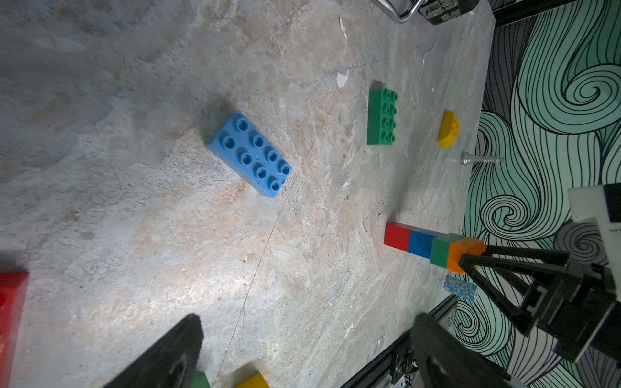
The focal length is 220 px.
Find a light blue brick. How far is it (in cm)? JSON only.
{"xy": [238, 144], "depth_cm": 16.1}
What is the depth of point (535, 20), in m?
0.559
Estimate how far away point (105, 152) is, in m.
0.131
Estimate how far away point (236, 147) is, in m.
0.160
